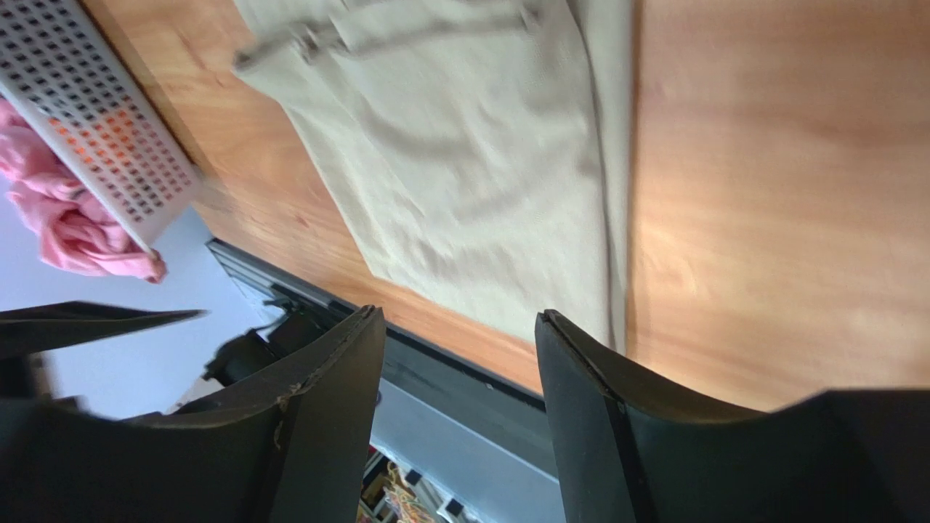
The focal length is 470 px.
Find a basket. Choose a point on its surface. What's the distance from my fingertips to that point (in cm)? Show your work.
Where the fingertips would meet: at (457, 314), depth ~ 14.9 cm
Basket: at (69, 88), depth ~ 43.9 cm
Forward = object depth - fingertip depth = 43.9 - 14.9 = 29.0 cm
Right of the fingertips ~ -36.9 cm
Down from the fingertips ~ -18.0 cm
Distance = sqrt(forward**2 + right**2 + down**2) = sqrt(29.0**2 + (-36.9)**2 + (-18.0)**2) = 50.3 cm
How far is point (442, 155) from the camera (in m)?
0.263
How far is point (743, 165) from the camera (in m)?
0.163
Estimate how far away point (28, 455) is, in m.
0.034
